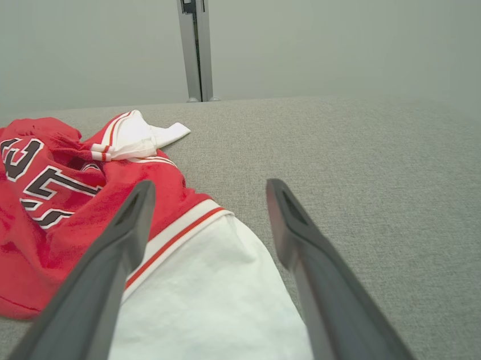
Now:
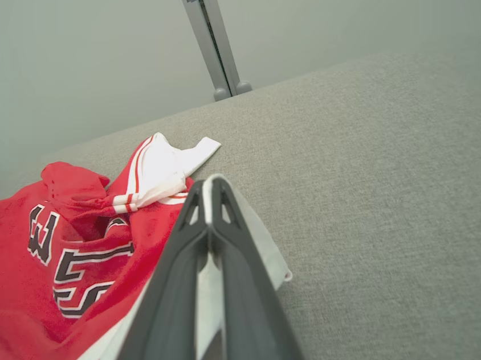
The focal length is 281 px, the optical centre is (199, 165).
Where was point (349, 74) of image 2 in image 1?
[304, 103]
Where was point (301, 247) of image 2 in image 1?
[243, 211]
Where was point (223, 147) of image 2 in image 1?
[192, 134]
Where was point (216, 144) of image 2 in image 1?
[187, 130]
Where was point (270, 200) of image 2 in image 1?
[225, 177]
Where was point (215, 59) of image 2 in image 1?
[194, 71]
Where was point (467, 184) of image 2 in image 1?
[371, 188]
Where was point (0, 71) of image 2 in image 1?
out of view
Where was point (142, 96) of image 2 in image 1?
[118, 86]
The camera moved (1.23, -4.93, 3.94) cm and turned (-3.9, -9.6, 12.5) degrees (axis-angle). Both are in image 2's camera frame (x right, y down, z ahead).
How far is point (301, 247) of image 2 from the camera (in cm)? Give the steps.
Same point in image 1: (243, 211)
Lens distortion: small
Corrected for the turn = (243, 211) rotated by (3.9, 9.6, -12.5) degrees = (299, 177)
Parallax in y = 177 − 247 = -70 px
Pixels from centre = 177 − 165 = 12 px
Depth = (focal length × move down − pixels from centre × move ahead) ÷ parallax = (281 × (-4.93) − 12 × 3.94) ÷ (-70) = (-1385.33 − 47.28) ÷ (-70) = -1432.61 ÷ (-70) = 20.5 cm
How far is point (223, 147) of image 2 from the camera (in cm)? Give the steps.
Same point in image 1: (192, 134)
Lens distortion: small
Corrected for the turn = (192, 134) rotated by (3.9, 9.6, -12.5) degrees = (230, 111)
Parallax in y = 111 − 147 = -36 px
Pixels from centre = 111 − 165 = -54 px
Depth = (focal length × move down − pixels from centre × move ahead) ÷ parallax = (281 × (-4.93) − (-54) × 3.94) ÷ (-36) = (-1385.33 − (-212.76)) ÷ (-36) = -1172.57 ÷ (-36) = 32.6 cm
